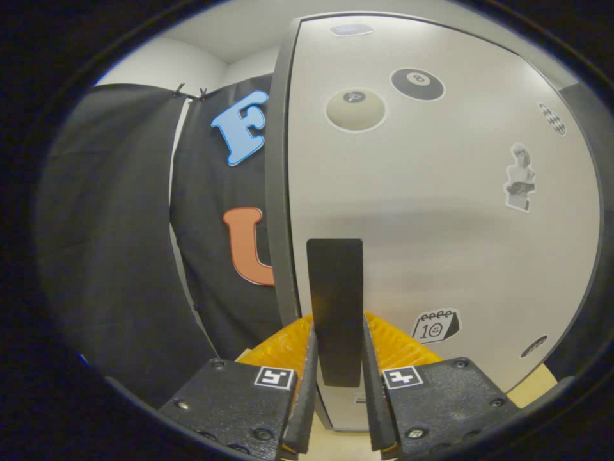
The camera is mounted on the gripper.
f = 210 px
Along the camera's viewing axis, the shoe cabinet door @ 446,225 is 12.0 cm out.
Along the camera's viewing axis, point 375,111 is 12.9 cm out.
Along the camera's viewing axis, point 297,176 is 15.1 cm out.
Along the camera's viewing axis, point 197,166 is 77.6 cm out.
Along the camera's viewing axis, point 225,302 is 72.4 cm out.
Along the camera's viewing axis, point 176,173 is 78.3 cm out.
